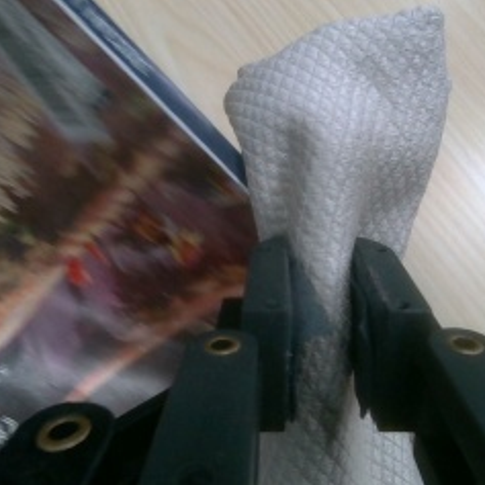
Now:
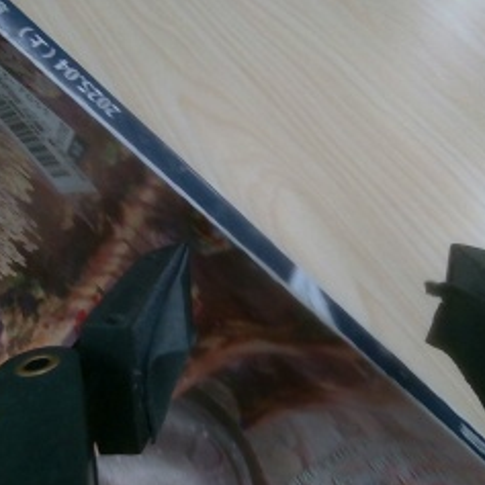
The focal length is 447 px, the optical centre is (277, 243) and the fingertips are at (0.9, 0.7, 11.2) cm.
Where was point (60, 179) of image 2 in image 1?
[71, 127]
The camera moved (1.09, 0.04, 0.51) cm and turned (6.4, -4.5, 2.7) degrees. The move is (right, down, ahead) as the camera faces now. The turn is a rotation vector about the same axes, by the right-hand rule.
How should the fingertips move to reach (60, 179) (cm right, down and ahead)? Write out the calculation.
Same point in image 1: (71, 127)
Lens distortion: small
Corrected for the turn = (71, 127) rotated by (-6.4, 4.5, -2.7) degrees = (112, 190)
Shift in x = 112 − 60 = 52 px
Pixels from centre = 112 − 277 = -165 px
Depth = (focal length × move right − pixels from centre × move ahead) ÷ shift = (447 × 1.09 − (-165) × 0.51) ÷ 52 = (487.23 − (-84.15)) ÷ 52 = 571.38 ÷ 52 = 11.0 cm
Right of the camera = (x − centre x) × depth ÷ focal length = (60 − 277) × 11.0 ÷ 447 = -5.3 cm
Down from the camera = (y − centre y) × depth ÷ focal length = (179 − 243) × 11.0 ÷ 447 = -1.6 cm
From the fingertips = (right, down, depth) − fingertips = (-5.3, -1.6, 11.0) − (0.9, 0.7, 11.2) = (-6.2, -2.3, -0.2) cm
Would closing now pinch that exact spot? no
